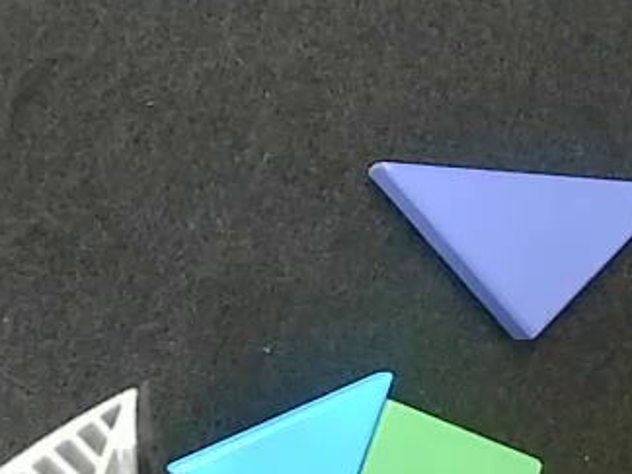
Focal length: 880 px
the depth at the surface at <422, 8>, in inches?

7.6 inches.

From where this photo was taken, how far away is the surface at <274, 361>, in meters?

0.175 meters.

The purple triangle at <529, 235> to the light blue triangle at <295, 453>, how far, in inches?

2.6 inches.

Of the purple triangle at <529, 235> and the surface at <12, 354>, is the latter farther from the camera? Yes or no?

No.

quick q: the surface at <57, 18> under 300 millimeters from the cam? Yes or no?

Yes.

